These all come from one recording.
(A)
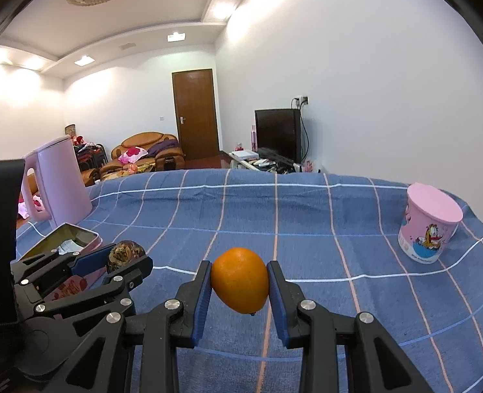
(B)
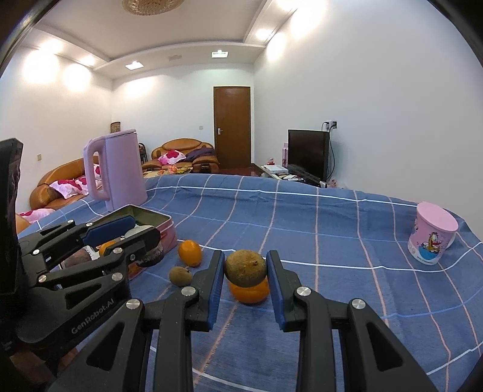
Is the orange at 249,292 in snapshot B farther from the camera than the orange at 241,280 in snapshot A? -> Yes.
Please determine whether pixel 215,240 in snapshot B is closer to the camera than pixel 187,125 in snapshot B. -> Yes.
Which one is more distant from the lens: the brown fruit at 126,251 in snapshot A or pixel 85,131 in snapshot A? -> Pixel 85,131 in snapshot A.
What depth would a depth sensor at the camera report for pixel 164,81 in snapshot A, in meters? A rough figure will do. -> Roughly 3.5 m.
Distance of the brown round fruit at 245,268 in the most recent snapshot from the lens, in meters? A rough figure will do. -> Roughly 0.1 m.
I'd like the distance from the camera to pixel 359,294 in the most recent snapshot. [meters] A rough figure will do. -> Roughly 0.2 m.
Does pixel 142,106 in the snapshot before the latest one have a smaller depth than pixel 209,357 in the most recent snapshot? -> No.
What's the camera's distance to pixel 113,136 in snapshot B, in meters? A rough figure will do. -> Roughly 0.4 m.
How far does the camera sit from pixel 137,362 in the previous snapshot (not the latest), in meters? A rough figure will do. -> Roughly 0.1 m.
